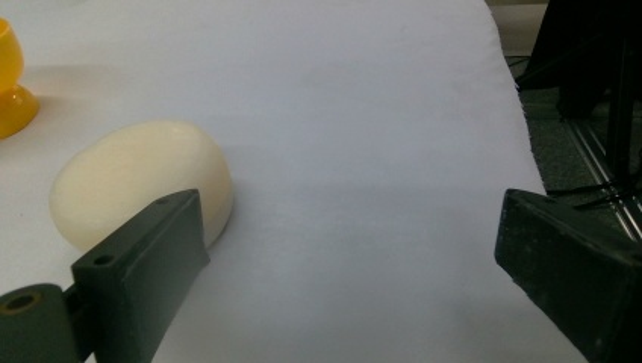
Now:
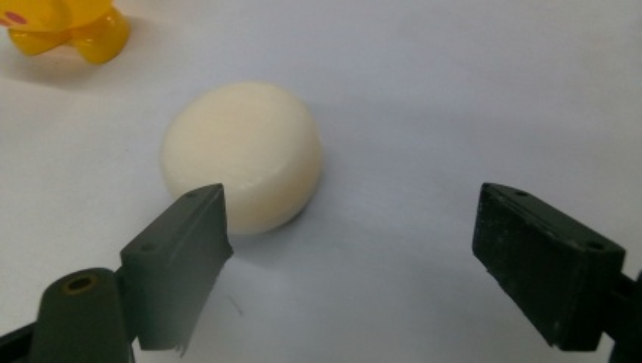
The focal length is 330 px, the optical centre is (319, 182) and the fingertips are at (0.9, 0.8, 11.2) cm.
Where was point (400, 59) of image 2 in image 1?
[307, 102]
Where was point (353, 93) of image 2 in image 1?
[264, 133]
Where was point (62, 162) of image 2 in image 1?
out of view
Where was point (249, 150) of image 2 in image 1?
[153, 179]
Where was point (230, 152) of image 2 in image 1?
[134, 184]
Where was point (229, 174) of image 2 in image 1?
[132, 205]
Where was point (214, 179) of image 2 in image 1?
[117, 212]
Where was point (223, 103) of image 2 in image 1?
[127, 142]
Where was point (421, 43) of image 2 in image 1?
[325, 88]
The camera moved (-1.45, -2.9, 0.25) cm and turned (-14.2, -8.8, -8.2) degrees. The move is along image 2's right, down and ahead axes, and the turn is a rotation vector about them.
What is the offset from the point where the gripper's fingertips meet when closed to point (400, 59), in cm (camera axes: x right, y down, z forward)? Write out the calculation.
Same point in image 1: (307, 102)
Lens distortion: small
With the camera's turn undone = (307, 102) rotated by (14.2, 8.8, 8.2) degrees = (378, 10)
Parallax in y = 10 - 59 = -49 px
Pixels from centre = 10 - 182 = -172 px
Depth = (focal length × move down - pixels from centre × move ahead) / parallax = (330 × (-2.9) - (-172) × 0.25) / (-49) = (-957 - (-43)) / (-49) = -914 / (-49) = 18.7 cm
Right of the camera = (x - centre x) × depth / focal length = (400 - 319) × 18.7 / 330 = 4.6 cm
Down from the camera = (y - centre y) × depth / focal length = (59 - 182) × 18.7 / 330 = -7.0 cm
From the fingertips = (right, down, depth) - fingertips = (4.6, -7.0, 18.7) - (0.9, 0.8, 11.2) = (3.7, -7.8, 7.5) cm
Between the fingers? no
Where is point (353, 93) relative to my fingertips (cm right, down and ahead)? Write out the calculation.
Same point in image 1: (264, 133)
Lens distortion: small
With the camera's turn undone = (264, 133) rotated by (14.2, 8.8, 8.2) degrees = (327, 41)
Parallax in y = 41 - 93 = -52 px
Pixels from centre = 41 - 182 = -141 px
Depth = (focal length × move down - pixels from centre × move ahead) / parallax = (330 × (-2.9) - (-141) × 0.25) / (-52) = (-957 - (-35.25)) / (-52) = -921.75 / (-52) = 17.7 cm
Right of the camera = (x - centre x) × depth / focal length = (353 - 319) × 17.7 / 330 = 1.8 cm
Down from the camera = (y - centre y) × depth / focal length = (93 - 182) × 17.7 / 330 = -4.8 cm
From the fingertips = (right, down, depth) - fingertips = (1.8, -4.8, 17.7) - (0.9, 0.8, 11.2) = (0.9, -5.6, 6.5) cm
Between the fingers? no
